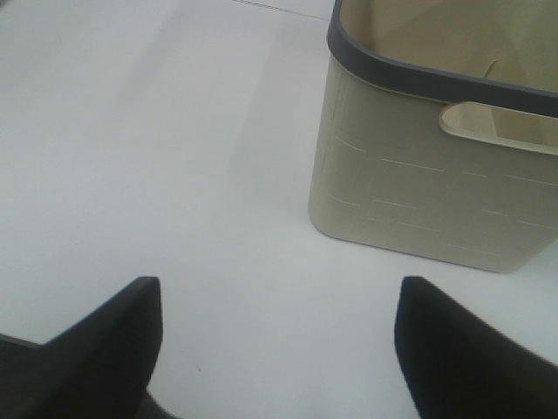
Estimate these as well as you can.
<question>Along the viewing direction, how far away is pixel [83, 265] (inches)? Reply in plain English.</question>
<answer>The range from the camera to pixel [83, 265] is 15.8 in.</answer>
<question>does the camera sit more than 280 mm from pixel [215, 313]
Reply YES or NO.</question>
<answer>YES.</answer>
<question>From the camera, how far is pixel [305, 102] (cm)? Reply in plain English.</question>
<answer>Seen from the camera, pixel [305, 102] lies at a depth of 57.7 cm.</answer>
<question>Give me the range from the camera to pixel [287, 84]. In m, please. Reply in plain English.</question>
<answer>From the viewpoint of this photo, pixel [287, 84] is 0.596 m away.</answer>
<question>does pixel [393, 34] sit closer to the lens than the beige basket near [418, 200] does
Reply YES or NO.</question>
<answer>NO.</answer>
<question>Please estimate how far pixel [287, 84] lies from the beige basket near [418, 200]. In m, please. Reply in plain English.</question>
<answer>The 3D distance between pixel [287, 84] and the beige basket near [418, 200] comes to 0.305 m.</answer>
